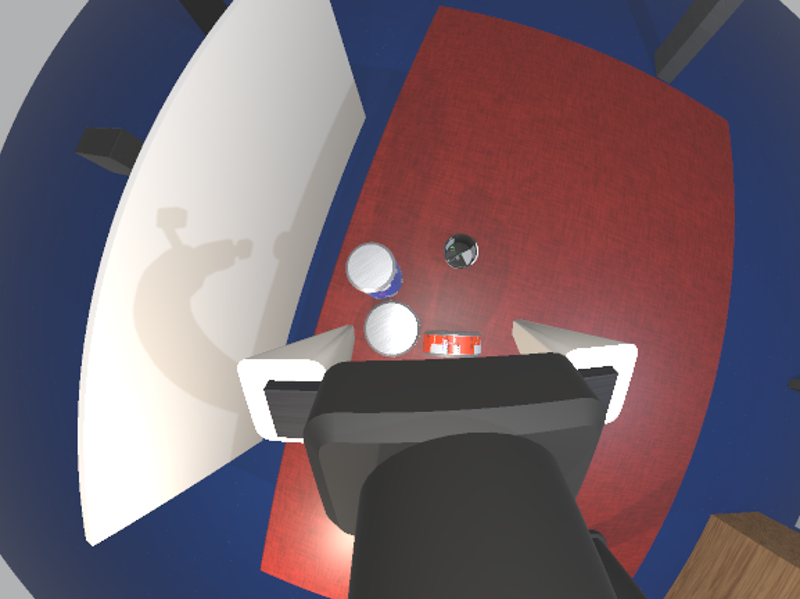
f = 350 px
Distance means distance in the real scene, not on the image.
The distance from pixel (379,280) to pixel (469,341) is 14.8 centimeters.
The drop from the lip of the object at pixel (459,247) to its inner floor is 3.6 centimeters.
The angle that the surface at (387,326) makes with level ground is 0 deg.
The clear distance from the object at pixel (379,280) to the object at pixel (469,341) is 7.5 centimeters.
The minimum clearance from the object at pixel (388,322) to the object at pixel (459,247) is 8.9 centimeters.
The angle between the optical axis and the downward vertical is 6 deg.
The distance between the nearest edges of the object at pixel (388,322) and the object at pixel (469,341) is 0.7 centimeters.
